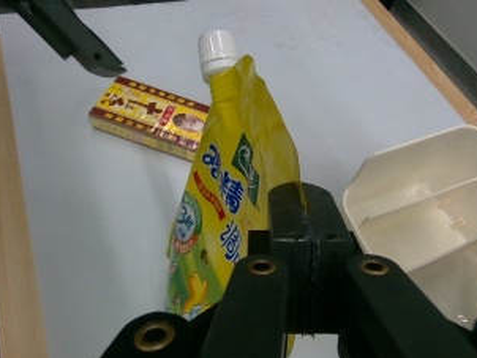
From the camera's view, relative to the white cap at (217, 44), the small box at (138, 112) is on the left.
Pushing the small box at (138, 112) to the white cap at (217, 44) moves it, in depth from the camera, closer
